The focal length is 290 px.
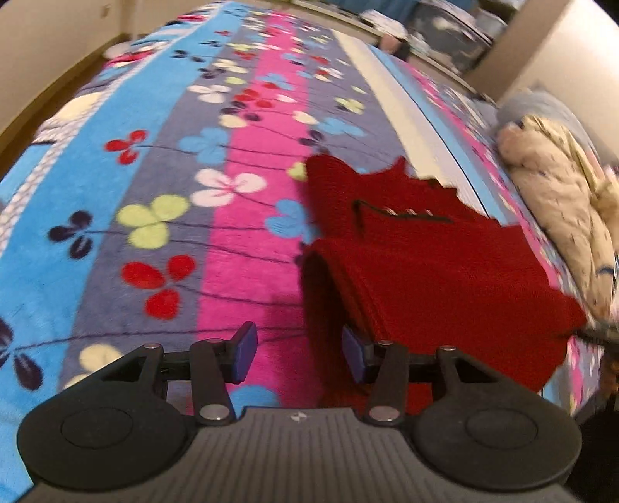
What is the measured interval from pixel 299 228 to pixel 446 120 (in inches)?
34.67

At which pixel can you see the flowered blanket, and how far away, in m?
(240, 216), 0.274 m

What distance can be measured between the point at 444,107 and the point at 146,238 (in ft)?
3.992

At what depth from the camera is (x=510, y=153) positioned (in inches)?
31.63

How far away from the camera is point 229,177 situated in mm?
299

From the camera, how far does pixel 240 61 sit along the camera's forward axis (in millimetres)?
500

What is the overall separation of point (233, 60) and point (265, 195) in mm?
409

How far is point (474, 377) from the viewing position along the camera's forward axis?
0.074m

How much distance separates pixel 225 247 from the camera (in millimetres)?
247

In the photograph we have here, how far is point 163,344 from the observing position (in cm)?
18.3

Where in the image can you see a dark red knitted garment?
(433, 263)

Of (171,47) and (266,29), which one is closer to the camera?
(171,47)

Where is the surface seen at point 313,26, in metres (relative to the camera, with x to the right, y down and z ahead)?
(0.056, -1.068, 1.001)

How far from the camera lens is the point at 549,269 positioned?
0.562 meters

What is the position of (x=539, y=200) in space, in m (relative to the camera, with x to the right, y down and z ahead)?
(0.797, -0.196, 0.705)

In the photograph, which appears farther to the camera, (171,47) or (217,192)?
(171,47)

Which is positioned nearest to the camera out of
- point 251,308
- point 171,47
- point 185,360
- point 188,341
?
point 185,360

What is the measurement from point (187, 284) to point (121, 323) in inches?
2.46

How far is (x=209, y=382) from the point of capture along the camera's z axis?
7.1 cm
